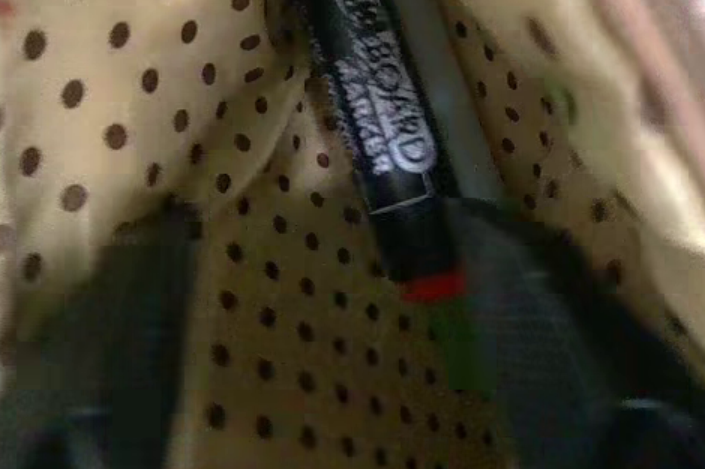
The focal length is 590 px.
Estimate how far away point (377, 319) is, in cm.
13.3
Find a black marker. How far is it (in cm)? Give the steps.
Pixel: (386, 122)
Edge pixels: (324, 76), (407, 47)
Size in the image = √((407 − 324)² + (76 − 47)²) = 88 px
Physical size ≈ 1.7 cm
Depth = focal length × physical size ÷ size in the image = 590 × 1.7 ÷ 88 = 11.4 cm
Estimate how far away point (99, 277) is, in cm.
7.6
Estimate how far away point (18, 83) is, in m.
0.068
